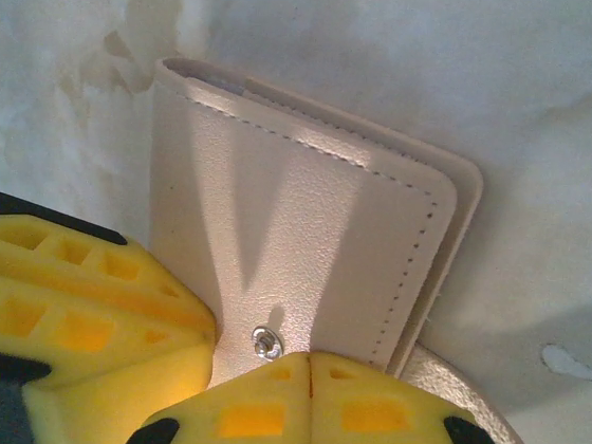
How far into the scene is pixel x=126, y=208, counting from the camera? No need to be exact. Answer in a sentence.
=> Pixel x=126, y=208 sits about 15cm away.
Figure out whether pixel x=532, y=80 or the snap stud at x=266, y=343 is nearer the camera. Answer in a sentence.
=> The closer one is pixel x=532, y=80.
Which is at a greater distance from the camera, pixel x=270, y=47 or pixel x=408, y=178? Answer in a sentence.
=> Pixel x=270, y=47 lies farther out.
Where along the depth axis is pixel x=479, y=66, counting from the camera? No need to be exact. Answer in a sentence.
=> Its depth is about 7cm.
the depth at pixel x=182, y=418? No need to be exact. Tell me briefly.
=> About 6cm.
How far apart are pixel x=408, y=178 and pixel x=182, y=418 in real space, point to point? No need to be exact. Tell me briefly.
=> About 5cm, straight-line.
dist pixel x=532, y=80 to the snap stud at x=266, y=343? No need to be exact. Tell me briefly.
=> 8cm or so.
